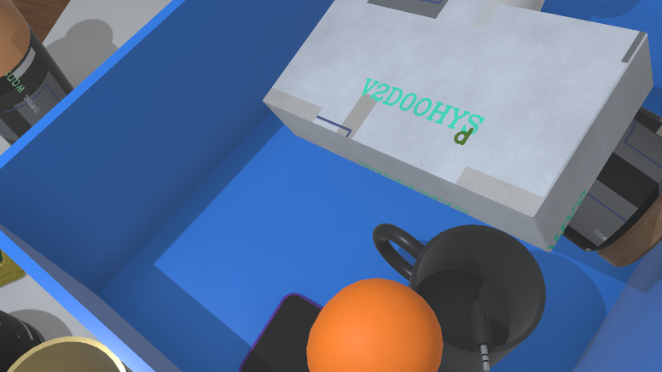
[request] Work out how far the mug seen at column 467, row 279 is from the box seen at column 467, row 100.
A: 180 mm
B: 111 mm
[reply] A: 180 mm
[request] Work out how far pixel column 642, row 39 is from pixel column 660, row 182.
A: 46 mm
B: 91 mm
[reply] B: 91 mm
[request] Work out how far pixel column 153, row 1 is from pixel column 83, row 143.
A: 268 mm
B: 130 mm
[reply] A: 268 mm
[request] Work out how far pixel column 285, row 81 is from pixel column 30, row 203.
A: 154 mm
B: 385 mm
C: 244 mm
[reply] A: 154 mm
